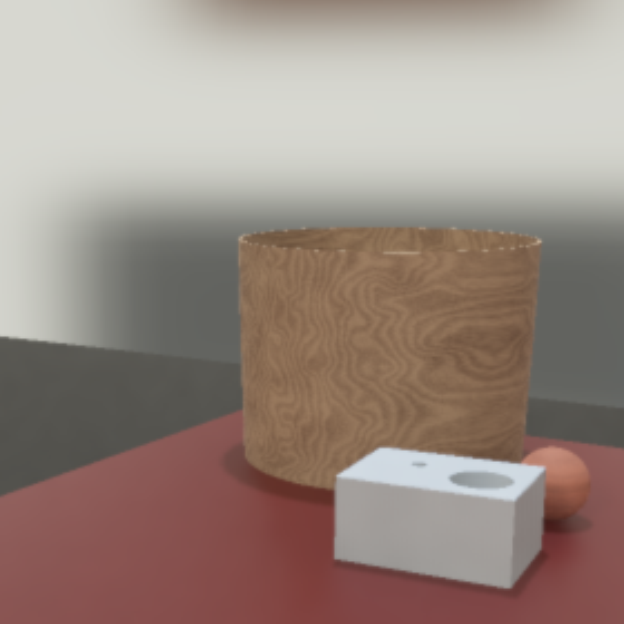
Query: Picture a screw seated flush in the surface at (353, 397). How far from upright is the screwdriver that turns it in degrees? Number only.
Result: 88
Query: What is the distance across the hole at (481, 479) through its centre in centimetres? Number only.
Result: 2.3
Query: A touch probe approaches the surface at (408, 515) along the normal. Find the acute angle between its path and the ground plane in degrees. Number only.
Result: 0
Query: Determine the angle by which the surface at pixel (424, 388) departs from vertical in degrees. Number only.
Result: 2
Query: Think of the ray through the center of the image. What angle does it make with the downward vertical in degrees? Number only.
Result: 82
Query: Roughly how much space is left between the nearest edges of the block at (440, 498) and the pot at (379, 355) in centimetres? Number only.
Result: 4.1
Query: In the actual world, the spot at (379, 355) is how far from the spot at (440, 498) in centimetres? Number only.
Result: 10.4
